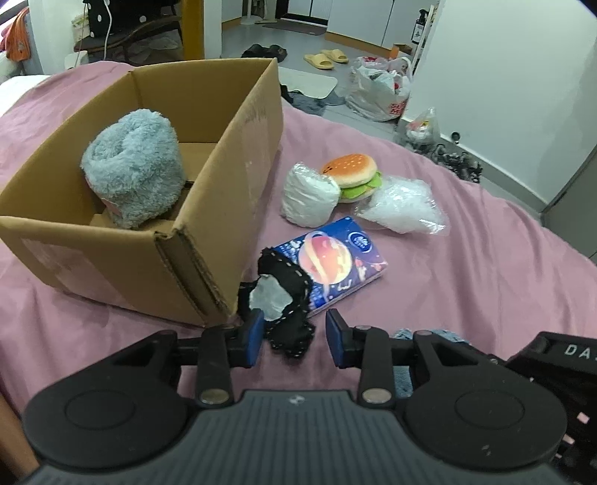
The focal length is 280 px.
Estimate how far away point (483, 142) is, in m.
0.949
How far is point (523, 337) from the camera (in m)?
0.169
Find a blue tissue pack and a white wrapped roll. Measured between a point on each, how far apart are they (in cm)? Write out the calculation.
Blue tissue pack: at (335, 265), depth: about 18.0 cm
White wrapped roll: at (309, 194), depth: about 19.8 cm
Offset in the image plane: about 5.3 cm
Depth offset = 19.8 - 18.0 = 1.8 cm
Distance = sqrt(offset in the image plane^2 + depth offset^2) = sqrt(5.3^2 + 1.8^2) = 5.6 cm
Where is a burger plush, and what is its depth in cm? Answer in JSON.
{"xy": [355, 175], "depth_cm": 20.2}
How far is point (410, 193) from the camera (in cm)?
20.9
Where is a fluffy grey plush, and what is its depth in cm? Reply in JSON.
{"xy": [134, 168], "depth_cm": 15.3}
